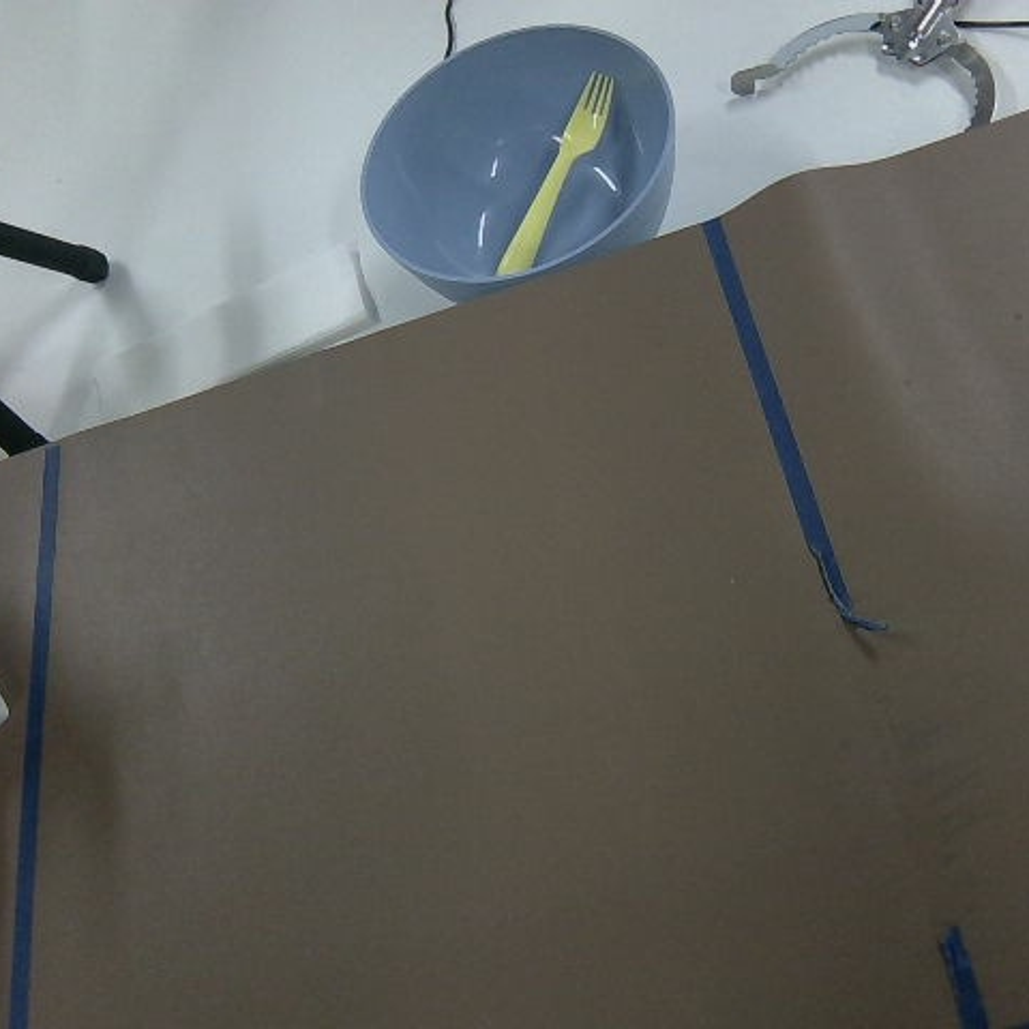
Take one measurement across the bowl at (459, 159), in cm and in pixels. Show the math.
Physical size ~ 19.4 cm
Edges: (362, 207), (671, 104)
Size in the image = sqrt((671 - 362)**2 + (207 - 104)**2) = 326 px
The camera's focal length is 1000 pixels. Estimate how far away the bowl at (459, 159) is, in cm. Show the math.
Depth = focal length * physical size / size in the image = 1000 * 19.4 / 326 = 59.5 cm
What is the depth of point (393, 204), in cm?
61.5
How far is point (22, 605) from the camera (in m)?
0.535
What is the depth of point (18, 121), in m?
0.883
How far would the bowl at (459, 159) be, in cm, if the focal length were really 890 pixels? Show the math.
Depth = focal length * physical size / size in the image = 890 * 19.4 / 326 = 53.0 cm
